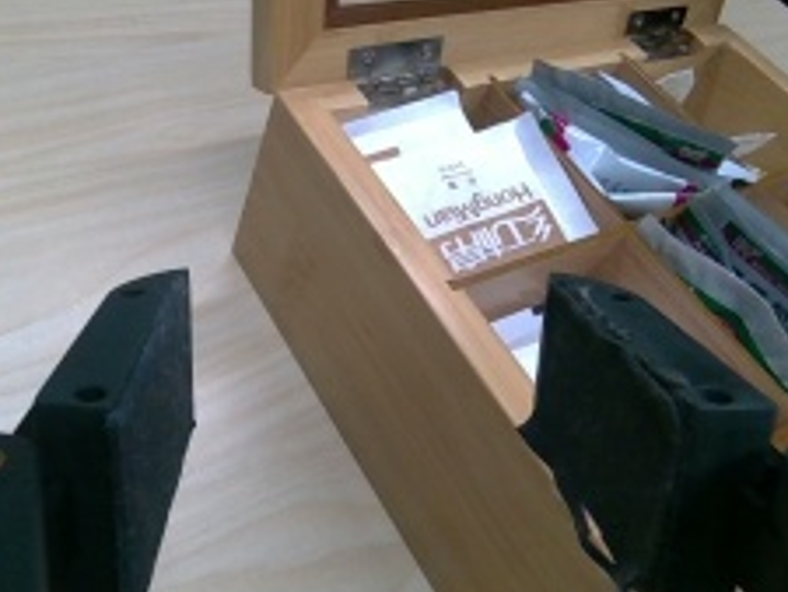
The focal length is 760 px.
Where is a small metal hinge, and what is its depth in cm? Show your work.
Pixel: (394, 71)
Edges: (392, 43), (399, 102)
Span in the image = √((399 - 392)² + (102 - 43)²) = 59 px
Physical span ≈ 1.9 cm
Depth = focal length · physical span / span in the image = 760 · 1.9 / 59 = 24.5 cm
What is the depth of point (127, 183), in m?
0.29
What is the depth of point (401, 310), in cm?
20.0
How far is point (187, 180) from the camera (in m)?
0.30
